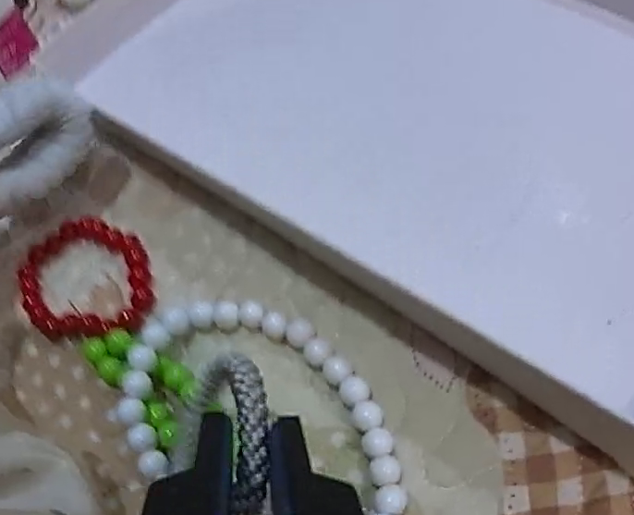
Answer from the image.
the spot at pixel [247, 271] distance from viewpoint:
205 mm
Euclidean the spot at pixel [579, 322]–the spot at pixel [247, 271]:
118 mm
more distant: the spot at pixel [198, 232] or the spot at pixel [368, 438]:
The spot at pixel [198, 232]
distance from the spot at pixel [80, 238] to the spot at pixel [190, 27]:
144 mm
deeper of the spot at pixel [161, 208] and the spot at pixel [579, 322]:
The spot at pixel [161, 208]
the spot at pixel [80, 238] or the spot at pixel [190, 27] farther away:
The spot at pixel [190, 27]
